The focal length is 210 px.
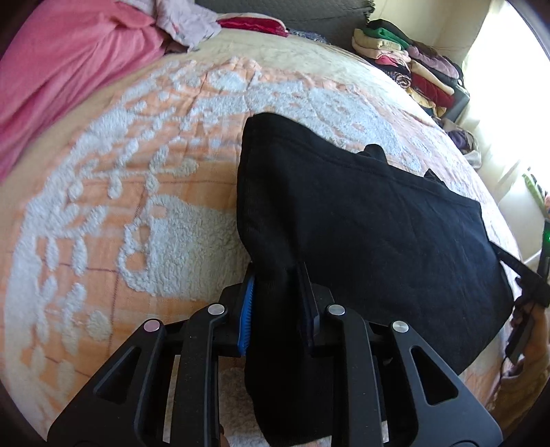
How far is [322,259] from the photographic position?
127 mm

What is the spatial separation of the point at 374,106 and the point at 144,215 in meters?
0.514

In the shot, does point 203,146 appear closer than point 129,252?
No

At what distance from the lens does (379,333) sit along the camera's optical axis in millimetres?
67

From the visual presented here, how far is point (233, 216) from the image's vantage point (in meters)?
0.151

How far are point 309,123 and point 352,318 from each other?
0.255m

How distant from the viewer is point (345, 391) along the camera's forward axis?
0.040 meters

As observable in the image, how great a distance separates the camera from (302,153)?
16.3 centimetres

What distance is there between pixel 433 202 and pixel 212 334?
10.69 inches

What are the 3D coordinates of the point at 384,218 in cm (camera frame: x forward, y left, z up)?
(16.1, -9.2, 0.0)

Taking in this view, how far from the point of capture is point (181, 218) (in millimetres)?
139

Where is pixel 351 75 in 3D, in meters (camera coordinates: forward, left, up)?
(0.595, -0.275, 0.515)

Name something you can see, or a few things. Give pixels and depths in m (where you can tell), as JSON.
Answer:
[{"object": "pink cover", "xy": [69, 69]}, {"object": "black garment", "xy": [361, 220], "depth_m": 0.151}]

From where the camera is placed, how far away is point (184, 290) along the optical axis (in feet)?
0.376

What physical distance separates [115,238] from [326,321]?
0.141m

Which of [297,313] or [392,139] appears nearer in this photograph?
[297,313]

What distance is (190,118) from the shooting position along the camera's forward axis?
8.53 inches

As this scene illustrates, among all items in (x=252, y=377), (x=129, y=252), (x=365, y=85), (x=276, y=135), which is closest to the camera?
(x=252, y=377)
